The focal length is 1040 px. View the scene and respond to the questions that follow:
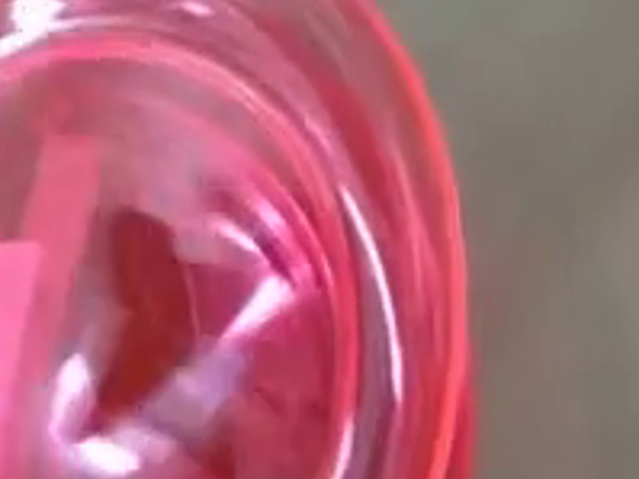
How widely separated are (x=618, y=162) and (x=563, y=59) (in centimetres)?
2.1

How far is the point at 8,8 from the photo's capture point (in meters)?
0.19

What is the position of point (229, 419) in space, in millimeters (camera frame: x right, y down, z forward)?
(-15, 31, 174)

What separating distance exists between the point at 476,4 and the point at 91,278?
86mm

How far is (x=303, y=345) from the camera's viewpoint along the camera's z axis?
174 mm

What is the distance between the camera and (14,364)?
0.576 feet

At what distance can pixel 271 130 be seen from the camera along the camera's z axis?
0.18 meters

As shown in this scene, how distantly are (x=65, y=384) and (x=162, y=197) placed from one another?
0.04m

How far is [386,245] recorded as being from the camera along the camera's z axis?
0.17m

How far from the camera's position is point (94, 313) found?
0.586 feet

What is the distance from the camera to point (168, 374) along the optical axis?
0.577ft

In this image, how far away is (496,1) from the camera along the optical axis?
19.9cm

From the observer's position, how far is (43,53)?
0.619 ft

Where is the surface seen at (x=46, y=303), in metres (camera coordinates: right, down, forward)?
(-0.048, 0.011, 0.179)

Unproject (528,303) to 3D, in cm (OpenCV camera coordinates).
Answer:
(3.6, 1.2, 18.5)
